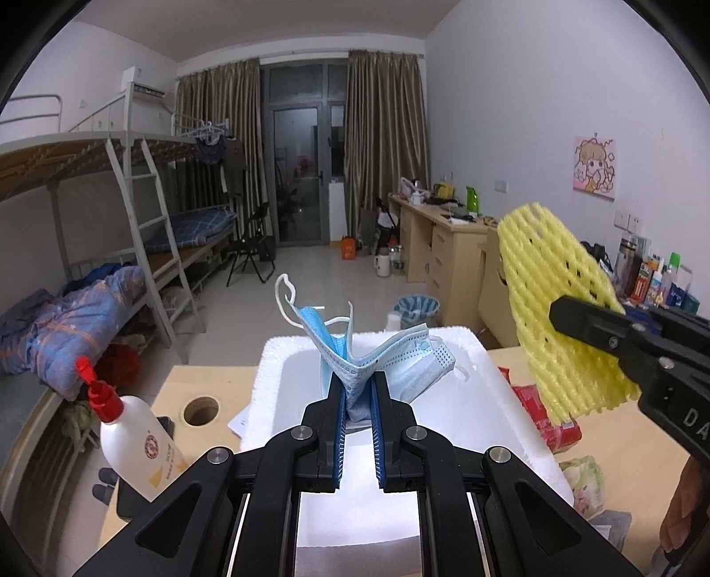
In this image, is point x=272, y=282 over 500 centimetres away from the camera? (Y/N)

N

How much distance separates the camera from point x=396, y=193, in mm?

3227 millimetres

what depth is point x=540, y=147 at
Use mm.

1161 millimetres

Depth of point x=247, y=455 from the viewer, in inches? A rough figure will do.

3 inches

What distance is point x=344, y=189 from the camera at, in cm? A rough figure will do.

325 centimetres

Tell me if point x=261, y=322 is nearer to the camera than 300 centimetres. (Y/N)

Y

